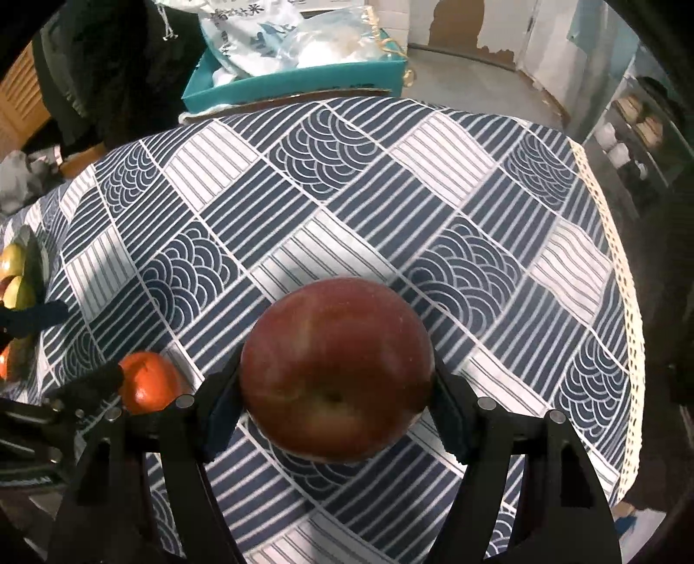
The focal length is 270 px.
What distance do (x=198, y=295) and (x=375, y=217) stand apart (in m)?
0.141

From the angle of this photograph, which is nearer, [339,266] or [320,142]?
[339,266]

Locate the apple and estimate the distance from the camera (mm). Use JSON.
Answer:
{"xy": [336, 373], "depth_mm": 79}

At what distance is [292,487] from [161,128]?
83.9 centimetres

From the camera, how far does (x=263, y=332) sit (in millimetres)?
91

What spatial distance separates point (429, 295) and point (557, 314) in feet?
0.358

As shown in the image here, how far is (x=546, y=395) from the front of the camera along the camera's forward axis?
13.1 cm

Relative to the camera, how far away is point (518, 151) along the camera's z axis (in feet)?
0.631

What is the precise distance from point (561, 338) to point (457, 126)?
19.9 centimetres

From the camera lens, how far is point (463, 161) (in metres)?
0.196

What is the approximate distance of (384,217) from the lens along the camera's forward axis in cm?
19.0

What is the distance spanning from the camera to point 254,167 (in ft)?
0.672

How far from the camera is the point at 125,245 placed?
189mm

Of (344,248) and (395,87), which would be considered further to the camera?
(395,87)

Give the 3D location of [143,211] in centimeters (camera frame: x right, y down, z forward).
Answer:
(-18.1, -6.5, 19.9)

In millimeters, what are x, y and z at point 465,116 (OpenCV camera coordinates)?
(124, -156, 198)

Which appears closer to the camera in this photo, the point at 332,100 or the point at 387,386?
the point at 387,386

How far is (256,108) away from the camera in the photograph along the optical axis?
1.115 ft
